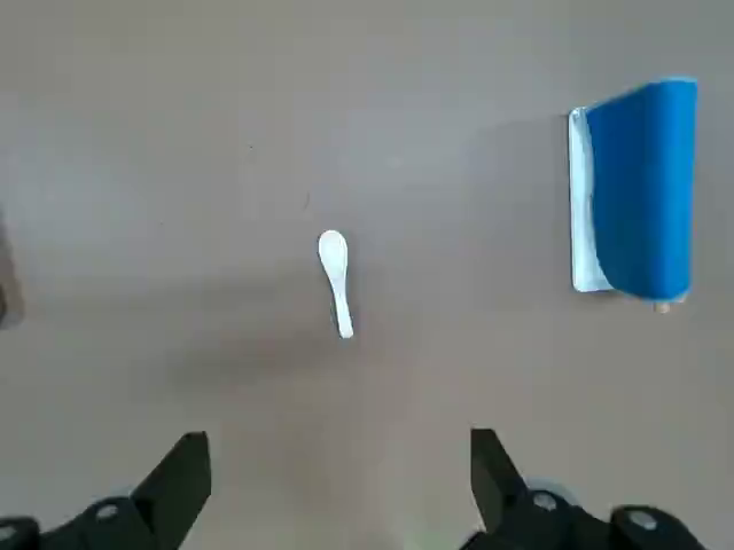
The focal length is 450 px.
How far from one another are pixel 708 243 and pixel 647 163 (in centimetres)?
20.8

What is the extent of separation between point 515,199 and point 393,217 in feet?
0.528

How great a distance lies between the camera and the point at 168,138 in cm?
56.0

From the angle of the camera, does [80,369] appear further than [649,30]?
Yes

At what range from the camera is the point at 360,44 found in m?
0.546

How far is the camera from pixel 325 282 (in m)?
0.595

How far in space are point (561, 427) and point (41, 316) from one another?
73.8 centimetres

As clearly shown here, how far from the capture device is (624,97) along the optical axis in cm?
49.8

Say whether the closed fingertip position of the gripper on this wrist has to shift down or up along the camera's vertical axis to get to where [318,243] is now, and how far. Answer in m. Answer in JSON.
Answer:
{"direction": "up", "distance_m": 0.099}

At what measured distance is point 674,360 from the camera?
0.622 m

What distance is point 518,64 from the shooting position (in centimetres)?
55.3

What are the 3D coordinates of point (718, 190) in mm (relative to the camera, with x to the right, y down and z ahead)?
(464, -114, 584)

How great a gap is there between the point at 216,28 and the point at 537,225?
47.6cm

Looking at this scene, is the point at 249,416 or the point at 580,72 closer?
the point at 580,72

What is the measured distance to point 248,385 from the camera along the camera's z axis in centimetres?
61.6

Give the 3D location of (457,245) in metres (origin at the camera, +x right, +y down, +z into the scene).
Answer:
(0.117, -0.041, 0.590)

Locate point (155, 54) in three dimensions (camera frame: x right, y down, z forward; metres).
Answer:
(-0.263, -0.275, 0.543)

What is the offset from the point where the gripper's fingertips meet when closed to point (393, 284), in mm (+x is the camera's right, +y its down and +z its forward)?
(43, -44, 441)

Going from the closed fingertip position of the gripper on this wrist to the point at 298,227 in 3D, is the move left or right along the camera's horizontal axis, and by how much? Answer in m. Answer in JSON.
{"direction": "left", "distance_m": 0.083}

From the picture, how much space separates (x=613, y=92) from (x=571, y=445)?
487mm

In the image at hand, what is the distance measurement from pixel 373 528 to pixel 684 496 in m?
0.466

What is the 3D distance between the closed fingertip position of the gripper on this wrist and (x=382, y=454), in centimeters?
52.2

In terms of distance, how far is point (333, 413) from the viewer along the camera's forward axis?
625 millimetres

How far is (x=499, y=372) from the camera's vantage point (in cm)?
62.0
